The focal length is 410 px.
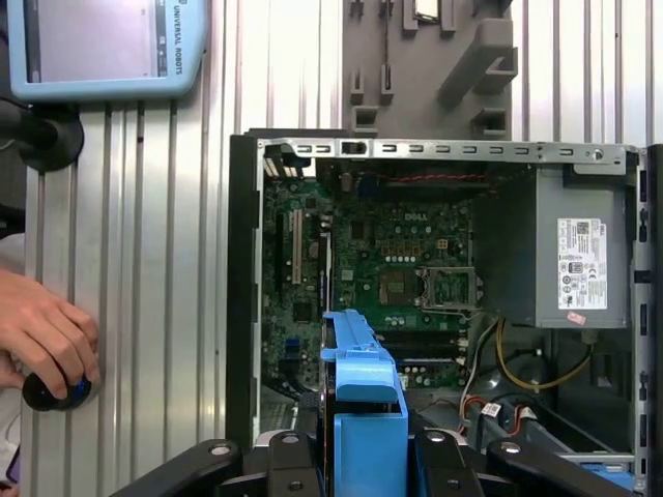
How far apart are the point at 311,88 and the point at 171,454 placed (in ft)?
1.572

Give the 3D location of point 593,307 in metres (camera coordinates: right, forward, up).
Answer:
(0.225, 0.347, -0.046)

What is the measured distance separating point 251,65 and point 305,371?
378 millimetres

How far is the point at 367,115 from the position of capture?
0.472 meters

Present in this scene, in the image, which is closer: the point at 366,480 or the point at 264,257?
the point at 366,480

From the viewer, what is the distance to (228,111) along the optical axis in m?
0.507

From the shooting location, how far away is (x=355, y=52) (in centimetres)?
50.3

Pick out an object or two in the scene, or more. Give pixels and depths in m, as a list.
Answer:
- grey power supply [580,260]: 0.347 m

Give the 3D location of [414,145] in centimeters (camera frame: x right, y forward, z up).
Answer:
(7.0, 33.3, 8.7)

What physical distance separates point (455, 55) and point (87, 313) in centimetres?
55.1

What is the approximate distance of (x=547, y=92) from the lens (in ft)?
1.688

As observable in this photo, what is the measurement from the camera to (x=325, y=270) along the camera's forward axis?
1.356ft

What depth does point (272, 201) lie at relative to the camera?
48.6cm

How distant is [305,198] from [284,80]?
6.09 inches

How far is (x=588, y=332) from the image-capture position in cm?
41.0

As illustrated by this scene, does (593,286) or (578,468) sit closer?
(578,468)

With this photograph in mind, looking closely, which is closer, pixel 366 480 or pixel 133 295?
pixel 366 480

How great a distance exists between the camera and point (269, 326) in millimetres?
480
